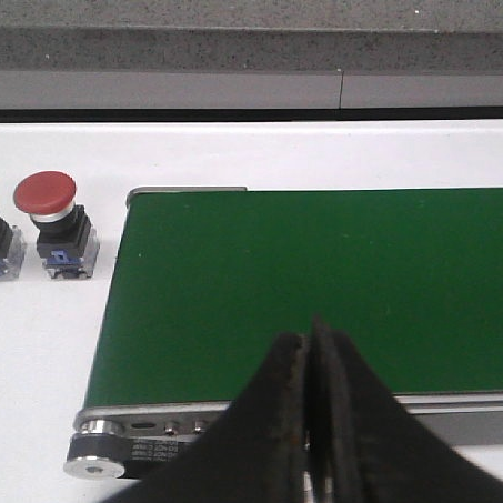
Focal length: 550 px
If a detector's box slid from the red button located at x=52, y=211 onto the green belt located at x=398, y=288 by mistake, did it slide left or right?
Right

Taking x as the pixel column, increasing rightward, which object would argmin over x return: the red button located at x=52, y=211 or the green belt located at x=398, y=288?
The red button

